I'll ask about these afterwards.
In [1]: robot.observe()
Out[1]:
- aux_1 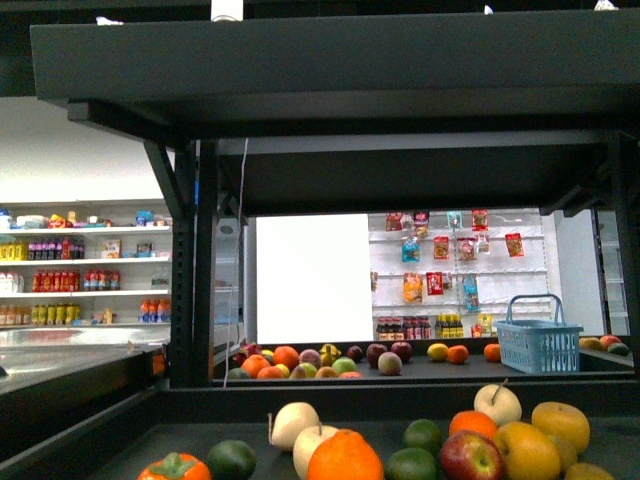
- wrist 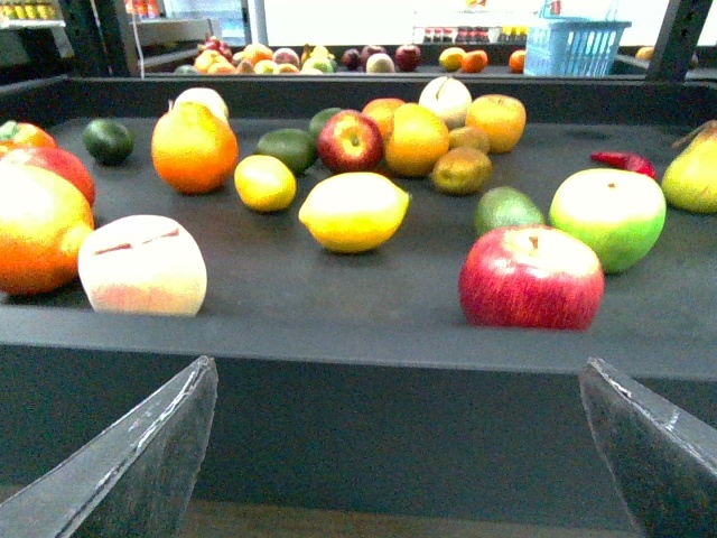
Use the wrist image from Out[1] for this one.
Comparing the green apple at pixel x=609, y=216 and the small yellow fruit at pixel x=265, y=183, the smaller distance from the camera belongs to the green apple.
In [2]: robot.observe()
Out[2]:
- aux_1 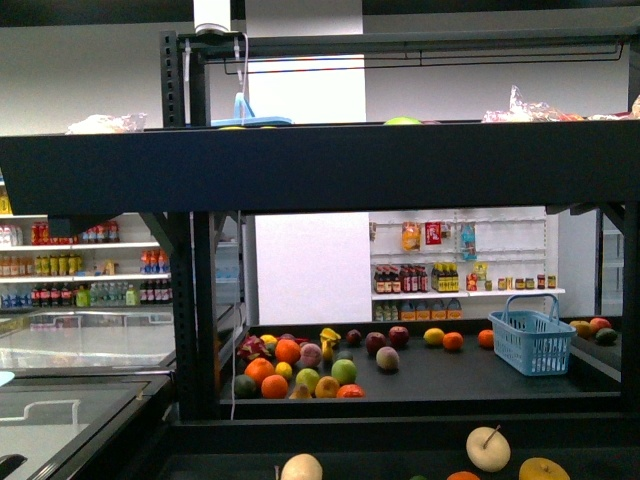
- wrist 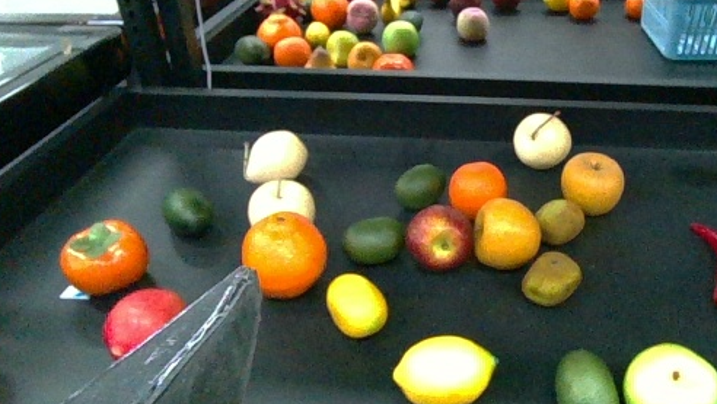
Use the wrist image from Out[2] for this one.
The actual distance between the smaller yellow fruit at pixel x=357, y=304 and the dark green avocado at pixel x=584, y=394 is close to 0.246 m.
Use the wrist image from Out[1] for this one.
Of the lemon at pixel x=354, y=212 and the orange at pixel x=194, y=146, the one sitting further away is the orange.
